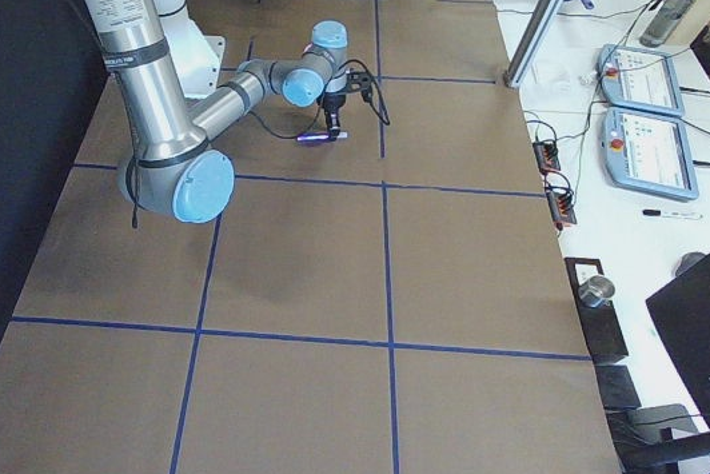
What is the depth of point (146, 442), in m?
0.906
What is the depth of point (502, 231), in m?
1.162
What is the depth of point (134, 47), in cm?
66.1
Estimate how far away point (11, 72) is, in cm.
111.0
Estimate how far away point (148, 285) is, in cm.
108.3
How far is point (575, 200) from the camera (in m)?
1.300
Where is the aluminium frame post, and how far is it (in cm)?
(550, 11), 122.4 cm
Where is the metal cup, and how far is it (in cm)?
(597, 290), 109.1 cm
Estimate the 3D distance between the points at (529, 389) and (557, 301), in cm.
21.2
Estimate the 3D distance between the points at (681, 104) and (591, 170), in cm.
42.2
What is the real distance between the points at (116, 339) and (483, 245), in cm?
83.6
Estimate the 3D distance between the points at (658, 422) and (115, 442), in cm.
107.6
